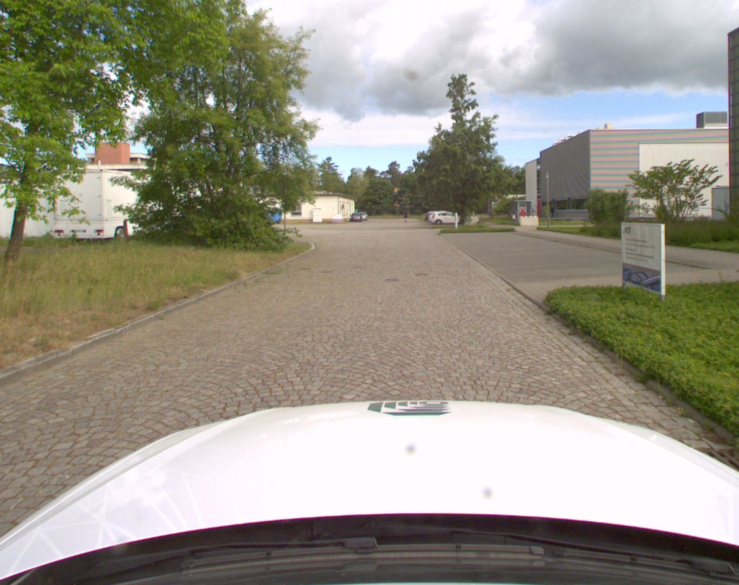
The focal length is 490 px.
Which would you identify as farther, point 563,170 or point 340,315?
point 563,170

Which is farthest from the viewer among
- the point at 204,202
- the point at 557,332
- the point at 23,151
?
the point at 204,202

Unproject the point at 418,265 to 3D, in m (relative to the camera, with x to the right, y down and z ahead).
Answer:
(1.47, -0.80, 14.41)

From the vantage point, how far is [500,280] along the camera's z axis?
1128 cm

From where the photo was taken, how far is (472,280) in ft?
37.1

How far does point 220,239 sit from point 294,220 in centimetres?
5787

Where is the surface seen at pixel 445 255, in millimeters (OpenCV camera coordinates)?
(2755, -1324, 17548)

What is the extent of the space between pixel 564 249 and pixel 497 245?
3.86 m

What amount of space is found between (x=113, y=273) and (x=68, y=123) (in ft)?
11.8

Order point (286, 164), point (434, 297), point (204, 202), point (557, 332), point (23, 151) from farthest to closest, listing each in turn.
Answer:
point (204, 202)
point (286, 164)
point (434, 297)
point (23, 151)
point (557, 332)

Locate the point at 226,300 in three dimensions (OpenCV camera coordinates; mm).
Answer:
(-2686, 104, 9657)

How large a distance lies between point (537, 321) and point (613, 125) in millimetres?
53699

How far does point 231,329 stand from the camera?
23.4 feet

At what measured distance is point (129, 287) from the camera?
29.6 ft

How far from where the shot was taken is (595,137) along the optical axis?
42509 mm

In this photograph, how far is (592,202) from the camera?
32.4 m

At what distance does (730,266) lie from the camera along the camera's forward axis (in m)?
11.0

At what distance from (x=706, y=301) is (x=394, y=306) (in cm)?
462

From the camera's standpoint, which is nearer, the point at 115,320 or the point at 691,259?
the point at 115,320

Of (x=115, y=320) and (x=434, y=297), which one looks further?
(x=434, y=297)

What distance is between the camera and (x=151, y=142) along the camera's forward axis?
14.9m

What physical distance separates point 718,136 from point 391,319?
160ft

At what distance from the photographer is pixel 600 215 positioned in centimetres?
3227
